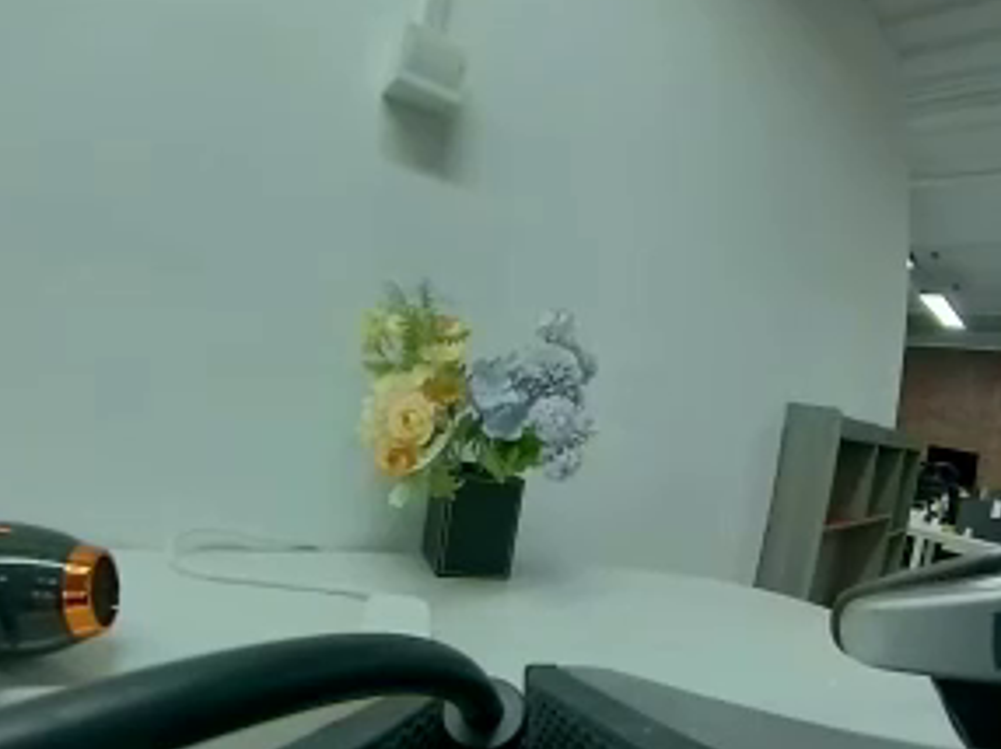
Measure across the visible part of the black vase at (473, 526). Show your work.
Physical size ~ 10.5 cm
Edge pixels: (425, 526), (516, 526)
Apparent size = 516 - 425 = 91 px
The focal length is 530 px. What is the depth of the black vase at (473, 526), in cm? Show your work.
Distance = focal length * physical size / apparent size = 530 * 10.5 / 91 = 61.2 cm
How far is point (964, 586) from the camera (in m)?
0.134
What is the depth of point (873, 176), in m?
1.460
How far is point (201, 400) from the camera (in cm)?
53.2
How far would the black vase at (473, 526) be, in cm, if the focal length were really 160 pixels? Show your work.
Distance = focal length * physical size / apparent size = 160 * 10.5 / 91 = 18.5 cm
